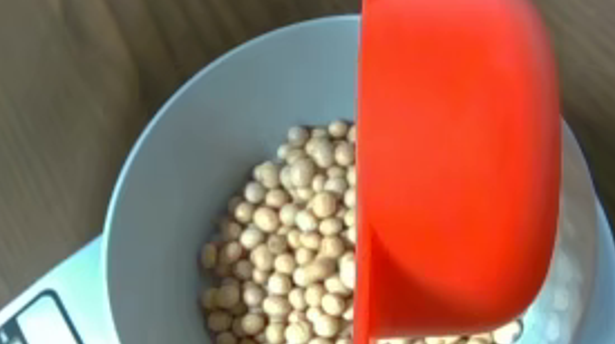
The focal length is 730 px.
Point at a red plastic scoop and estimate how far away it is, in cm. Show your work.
Pixel: (459, 130)
Opposite edges: (357, 200), (554, 205)
Span in the image = √((554 − 357)² + (205 − 200)²) = 197 px
Real span ≈ 2.8 cm
Distance from the camera = focal length × real span / span in the image = 730 × 2.8 / 197 = 10.4 cm
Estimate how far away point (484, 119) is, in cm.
9.8
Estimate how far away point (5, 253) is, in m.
0.282
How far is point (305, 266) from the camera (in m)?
0.204
